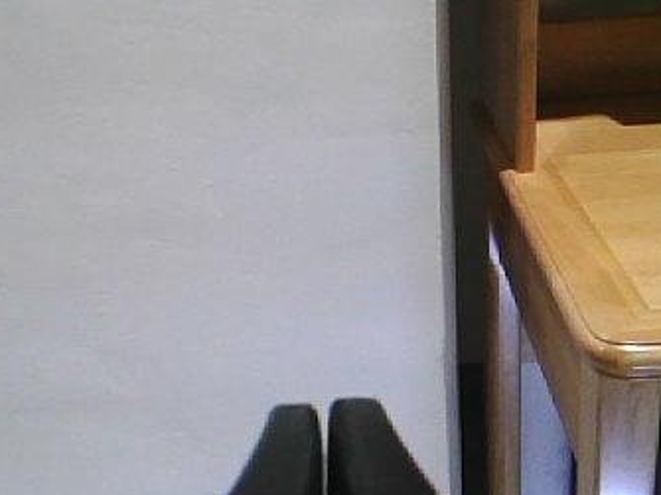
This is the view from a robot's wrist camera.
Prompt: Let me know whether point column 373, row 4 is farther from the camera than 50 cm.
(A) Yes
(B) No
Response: (A) Yes

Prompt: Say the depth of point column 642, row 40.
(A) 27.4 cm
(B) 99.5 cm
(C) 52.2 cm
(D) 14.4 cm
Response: (B) 99.5 cm

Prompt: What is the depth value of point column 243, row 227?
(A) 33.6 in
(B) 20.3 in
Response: (A) 33.6 in

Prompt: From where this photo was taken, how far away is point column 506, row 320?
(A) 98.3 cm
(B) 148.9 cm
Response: (A) 98.3 cm

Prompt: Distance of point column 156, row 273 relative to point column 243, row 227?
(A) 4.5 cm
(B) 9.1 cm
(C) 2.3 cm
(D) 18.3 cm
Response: (B) 9.1 cm

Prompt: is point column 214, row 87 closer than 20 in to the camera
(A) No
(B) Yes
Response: (A) No

